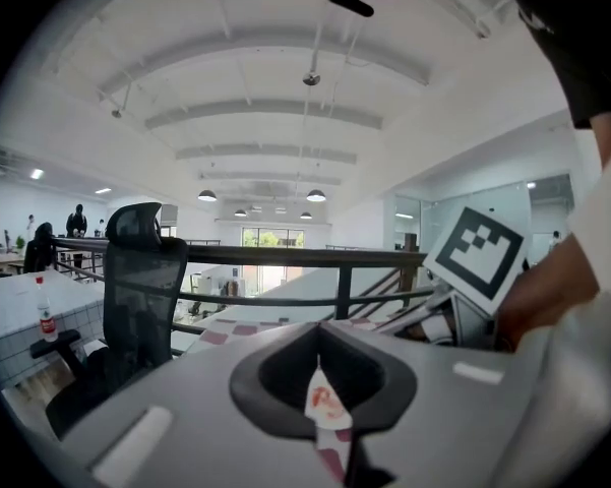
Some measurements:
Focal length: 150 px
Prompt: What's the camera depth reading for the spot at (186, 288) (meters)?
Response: 5.73 m

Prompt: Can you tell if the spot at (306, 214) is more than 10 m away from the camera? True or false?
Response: false

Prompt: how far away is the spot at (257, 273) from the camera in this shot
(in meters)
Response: 6.68 m

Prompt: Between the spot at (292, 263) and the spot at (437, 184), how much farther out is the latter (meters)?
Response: 1.92 m

